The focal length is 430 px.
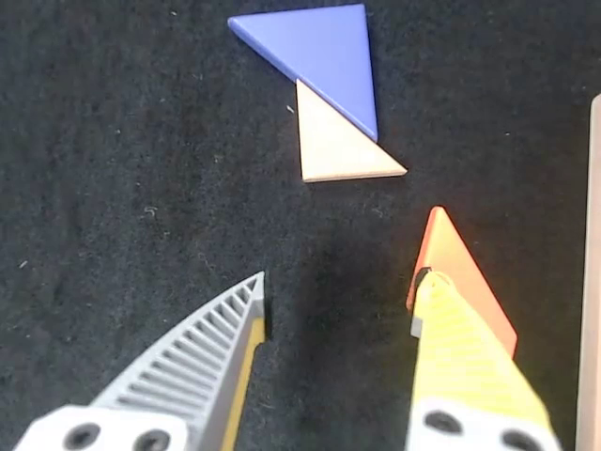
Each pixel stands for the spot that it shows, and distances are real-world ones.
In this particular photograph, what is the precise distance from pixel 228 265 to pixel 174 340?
56 millimetres

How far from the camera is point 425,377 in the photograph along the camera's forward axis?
88 mm

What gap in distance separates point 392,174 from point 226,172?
5.8cm

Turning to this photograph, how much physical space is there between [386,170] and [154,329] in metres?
0.10

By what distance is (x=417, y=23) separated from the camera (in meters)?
0.15

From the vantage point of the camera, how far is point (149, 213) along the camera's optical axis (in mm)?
154

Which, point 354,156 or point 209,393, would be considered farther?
point 354,156

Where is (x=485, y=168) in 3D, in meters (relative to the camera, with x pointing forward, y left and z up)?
(0.147, -0.067, 0.018)

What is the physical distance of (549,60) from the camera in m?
0.15

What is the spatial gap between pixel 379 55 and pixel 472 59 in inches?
1.26

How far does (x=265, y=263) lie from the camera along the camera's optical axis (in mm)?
150

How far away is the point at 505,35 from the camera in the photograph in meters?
0.15

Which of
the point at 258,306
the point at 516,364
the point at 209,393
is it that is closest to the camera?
the point at 209,393

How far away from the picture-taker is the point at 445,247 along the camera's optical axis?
13.7cm

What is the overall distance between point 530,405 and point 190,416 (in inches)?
2.43

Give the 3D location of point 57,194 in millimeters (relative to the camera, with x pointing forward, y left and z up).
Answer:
(157, 85, 9)

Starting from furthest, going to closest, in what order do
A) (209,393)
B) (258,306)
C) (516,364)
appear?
(516,364)
(258,306)
(209,393)

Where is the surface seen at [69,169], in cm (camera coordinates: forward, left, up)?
(15.7, 8.1, 1.9)

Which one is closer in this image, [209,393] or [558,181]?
[209,393]

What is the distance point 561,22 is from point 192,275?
0.513 feet

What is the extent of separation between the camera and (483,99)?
0.15 meters

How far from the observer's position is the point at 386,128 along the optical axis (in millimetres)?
150
